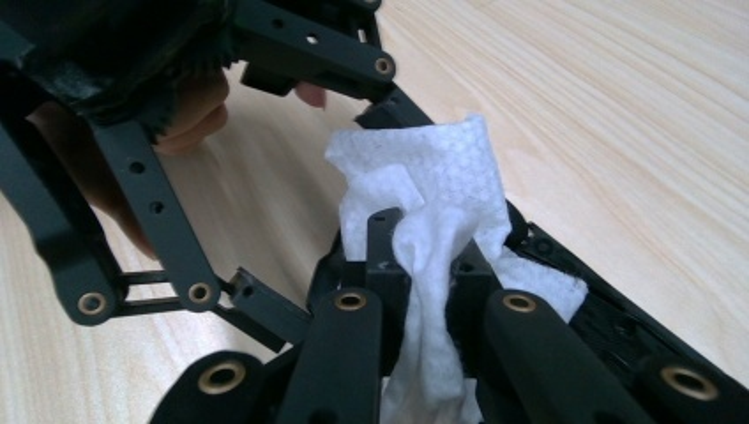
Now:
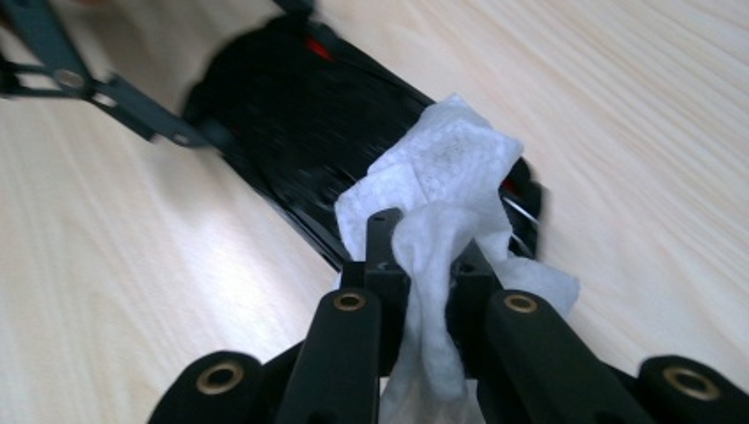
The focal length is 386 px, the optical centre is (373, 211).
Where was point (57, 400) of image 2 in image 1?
out of view
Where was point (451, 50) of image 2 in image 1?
[580, 181]
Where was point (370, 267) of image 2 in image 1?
on the gripper
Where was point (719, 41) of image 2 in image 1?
out of view
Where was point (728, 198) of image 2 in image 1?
out of view
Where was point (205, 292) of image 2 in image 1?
out of view
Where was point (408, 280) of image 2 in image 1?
moved
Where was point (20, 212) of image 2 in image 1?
[74, 354]
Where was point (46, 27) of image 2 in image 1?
moved
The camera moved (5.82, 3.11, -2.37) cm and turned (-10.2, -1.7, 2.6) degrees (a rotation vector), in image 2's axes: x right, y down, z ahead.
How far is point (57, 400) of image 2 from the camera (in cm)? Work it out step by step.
Match in image 1: out of view, so can't triangulate
Depth ≈ 14.4 cm
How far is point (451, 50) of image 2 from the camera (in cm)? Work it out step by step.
Match in image 1: (580, 181)
Lens distortion: small
Without the rotation = (580, 181) rotated by (10.2, 1.7, -2.6) degrees = (599, 99)
Disparity in x = 599 - 451 = 148 px
Pixels from centre = 599 - 373 = 226 px
Depth = (focal length · move right - pixels from centre · move ahead) / disparity = (386 · 5.82 - 226 · (-2.37)) / 148 = (2246.52 - (-535.62)) / 148 = 2782.14 / 148 = 18.8 cm
